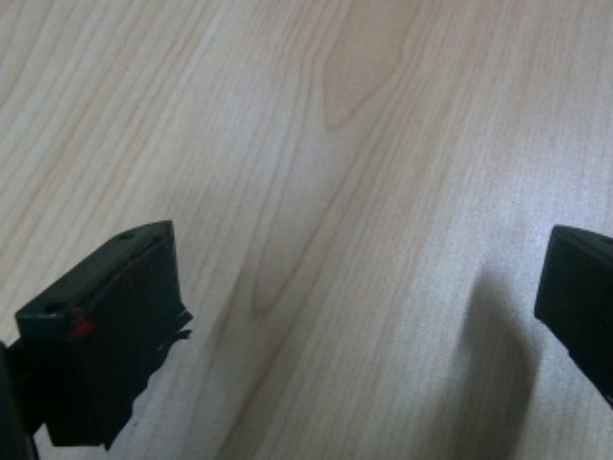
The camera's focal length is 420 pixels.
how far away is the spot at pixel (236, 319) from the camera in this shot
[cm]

About 11.1 cm.

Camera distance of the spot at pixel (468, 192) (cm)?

About 11.7 cm.

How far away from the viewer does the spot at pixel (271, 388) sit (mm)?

About 105 mm.

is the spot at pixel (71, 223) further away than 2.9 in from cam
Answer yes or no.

Yes.

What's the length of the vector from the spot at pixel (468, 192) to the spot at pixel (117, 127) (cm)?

About 11.0 cm.

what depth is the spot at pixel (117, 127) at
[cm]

About 13.5 cm.

